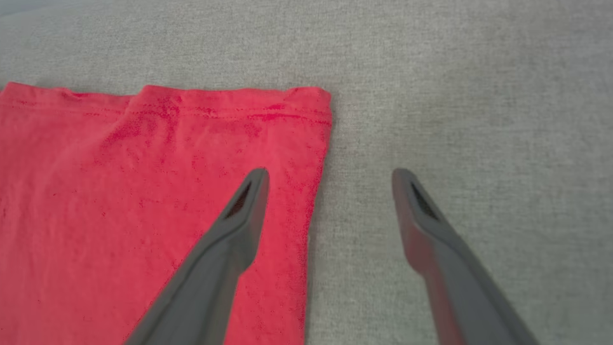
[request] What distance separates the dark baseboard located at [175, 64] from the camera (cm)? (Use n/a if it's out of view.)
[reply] n/a
[request] What distance is the spot at pixel [168, 25] from the camera at (cm)?
[reply] approx. 21.1 cm
[request] does the spot at pixel [383, 44] exceed 22 cm in distance from the camera
[reply] no
